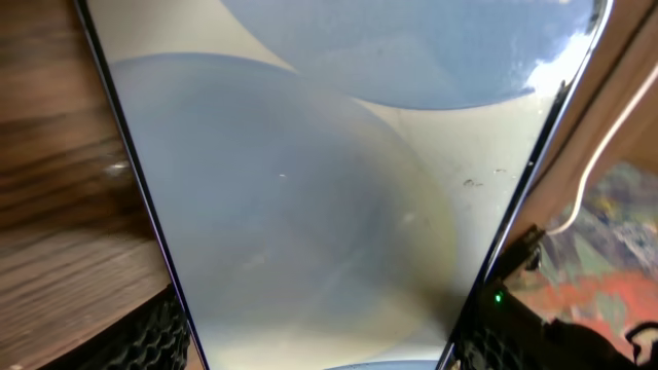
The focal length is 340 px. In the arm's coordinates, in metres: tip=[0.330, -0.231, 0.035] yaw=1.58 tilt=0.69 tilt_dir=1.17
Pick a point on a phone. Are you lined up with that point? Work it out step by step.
Phone: at (336, 123)
Where the gripper would land if lowered straight down: (326, 303)
Gap right in the picture ≈ 0.001 m
Gap up in the picture ≈ 0.058 m
Picture right, in the arm's axes = (cos(yaw), sin(yaw)) = (cos(1.58), sin(1.58)) = (-0.009, 1.000)
Picture up, in the arm's axes = (-sin(yaw), cos(yaw)) = (-1.000, -0.009)
Move = gap right · picture right + gap up · picture up = 0.001 · (-0.009, 1.000) + 0.058 · (-1.000, -0.009) = (-0.058, 0.000) m
Target = tip + move = (0.330, -0.231) + (-0.058, 0.000) = (0.272, -0.231) m
Distance to move = √((-0.058)² + 0.000²) = 0.058 m
Lined up (within 0.02 m)? 0.058 ≥ 0.02, so no
